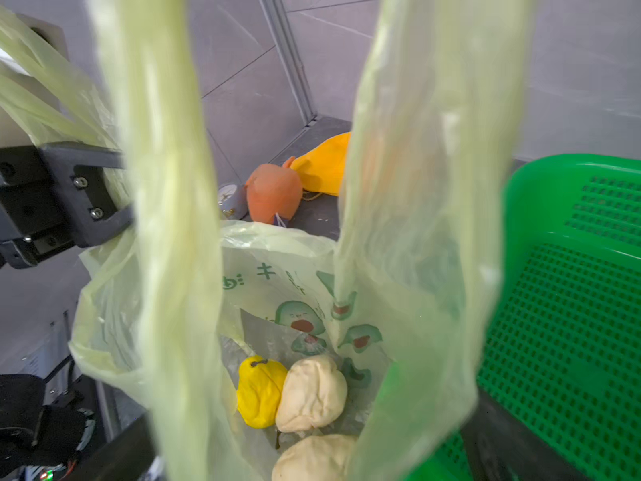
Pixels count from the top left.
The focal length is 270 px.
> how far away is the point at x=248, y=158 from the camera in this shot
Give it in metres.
I'd say 0.755 m.
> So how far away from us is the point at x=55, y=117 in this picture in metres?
It's roughly 0.180 m from the lens.
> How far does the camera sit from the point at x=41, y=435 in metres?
Looks like 0.352 m.
